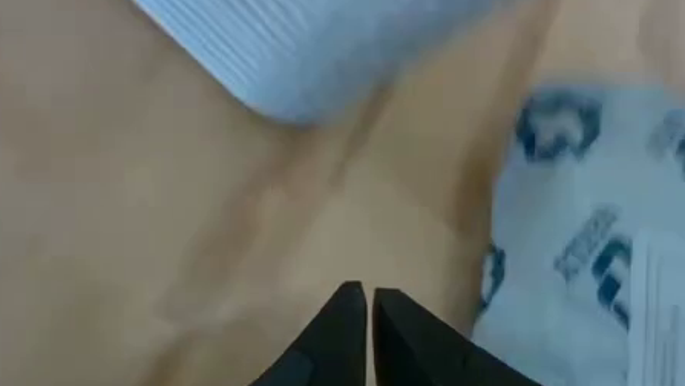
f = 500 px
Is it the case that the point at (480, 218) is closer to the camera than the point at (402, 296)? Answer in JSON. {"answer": false}
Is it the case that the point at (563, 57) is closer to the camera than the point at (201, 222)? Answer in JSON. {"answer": false}
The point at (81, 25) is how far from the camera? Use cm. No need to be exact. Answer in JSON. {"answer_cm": 13}
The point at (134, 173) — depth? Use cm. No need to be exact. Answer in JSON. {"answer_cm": 12}
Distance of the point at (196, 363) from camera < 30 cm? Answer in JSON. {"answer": true}
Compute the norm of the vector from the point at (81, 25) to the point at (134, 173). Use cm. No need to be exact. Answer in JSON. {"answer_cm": 4}
